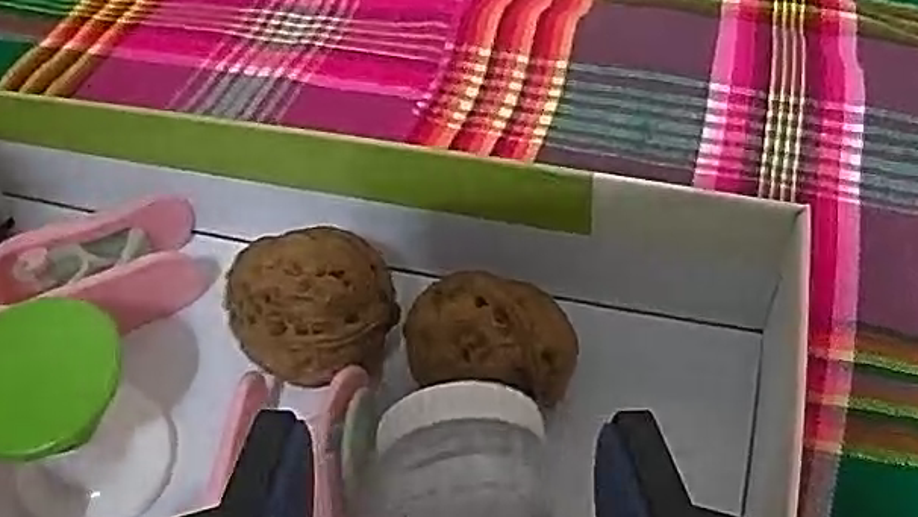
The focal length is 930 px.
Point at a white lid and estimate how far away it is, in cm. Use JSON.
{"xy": [438, 402], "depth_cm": 13.9}
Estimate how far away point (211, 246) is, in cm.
19.8
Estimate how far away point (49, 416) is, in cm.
13.8
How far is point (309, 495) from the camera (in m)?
0.11
